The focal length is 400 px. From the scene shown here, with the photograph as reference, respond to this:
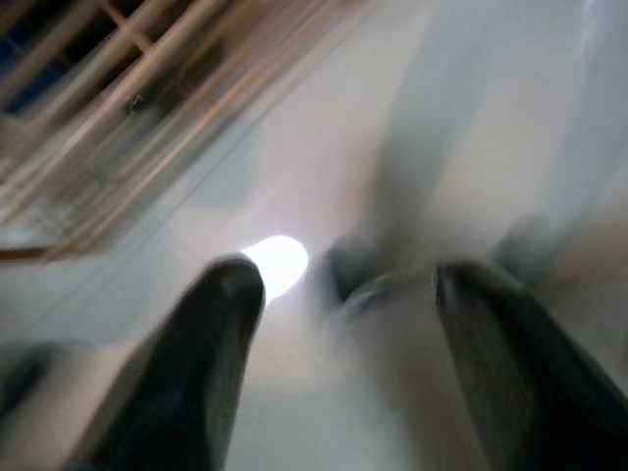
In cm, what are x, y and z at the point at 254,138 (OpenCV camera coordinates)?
(-10.4, -15.9, 66.0)

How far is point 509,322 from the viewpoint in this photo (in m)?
0.071

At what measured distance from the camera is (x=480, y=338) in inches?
3.05

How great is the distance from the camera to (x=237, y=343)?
0.279 ft

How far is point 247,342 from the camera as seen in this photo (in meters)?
0.097

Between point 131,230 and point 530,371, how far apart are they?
69.3 centimetres

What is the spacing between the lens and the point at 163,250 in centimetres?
66.9

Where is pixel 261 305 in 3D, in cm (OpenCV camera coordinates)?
(-1.4, 1.8, 10.2)

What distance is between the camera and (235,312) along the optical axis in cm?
7.9

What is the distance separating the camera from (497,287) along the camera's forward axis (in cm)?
7.9

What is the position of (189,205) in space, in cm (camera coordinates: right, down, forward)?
(-21.3, -4.9, 66.7)

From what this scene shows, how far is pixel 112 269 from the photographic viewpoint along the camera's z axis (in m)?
0.667

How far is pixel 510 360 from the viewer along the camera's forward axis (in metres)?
0.068
